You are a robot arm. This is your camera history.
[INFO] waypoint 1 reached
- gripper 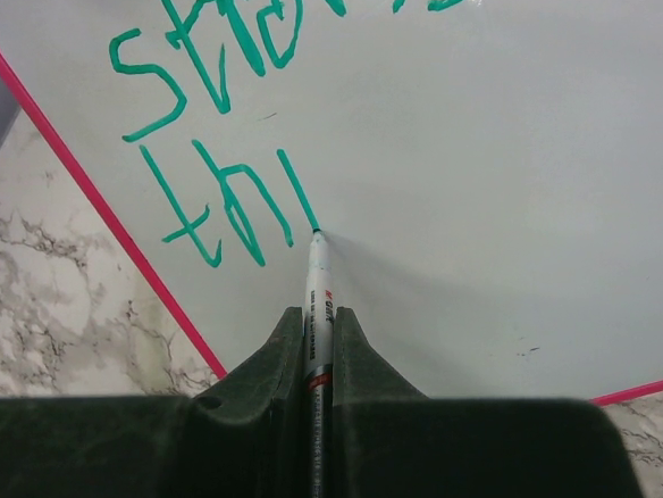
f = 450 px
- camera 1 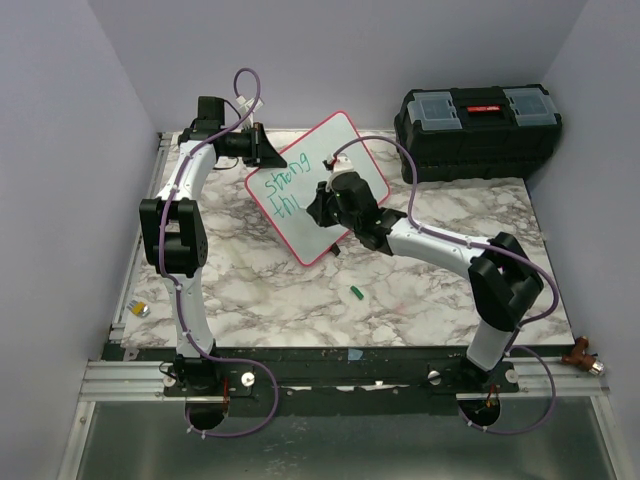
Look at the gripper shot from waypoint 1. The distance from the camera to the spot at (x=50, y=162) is 43.5 cm.
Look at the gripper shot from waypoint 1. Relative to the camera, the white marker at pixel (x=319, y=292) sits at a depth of 14.4 cm.
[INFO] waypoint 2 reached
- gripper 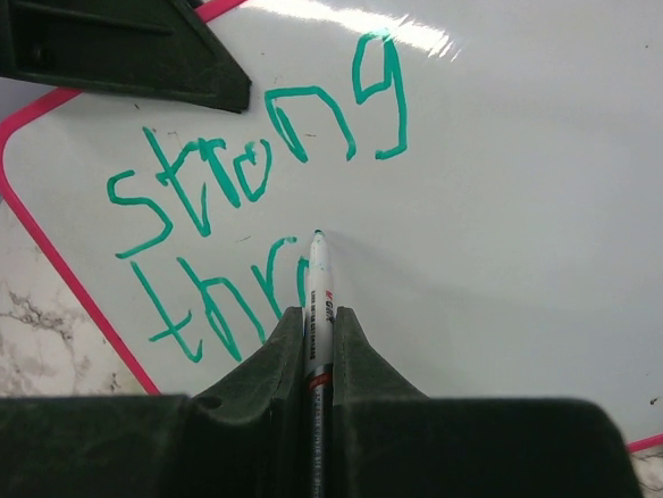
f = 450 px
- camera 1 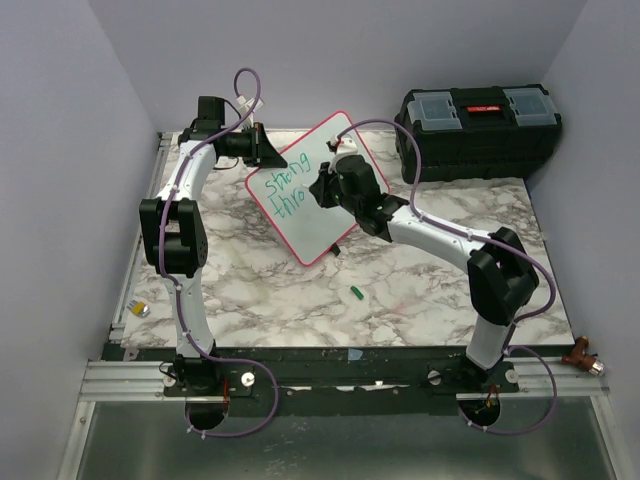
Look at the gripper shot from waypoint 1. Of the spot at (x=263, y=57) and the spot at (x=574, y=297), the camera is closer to the spot at (x=263, y=57).
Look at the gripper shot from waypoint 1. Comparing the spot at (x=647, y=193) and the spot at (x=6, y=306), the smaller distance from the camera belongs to the spot at (x=647, y=193).
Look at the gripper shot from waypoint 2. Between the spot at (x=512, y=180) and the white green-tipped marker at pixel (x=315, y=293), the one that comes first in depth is the white green-tipped marker at pixel (x=315, y=293).
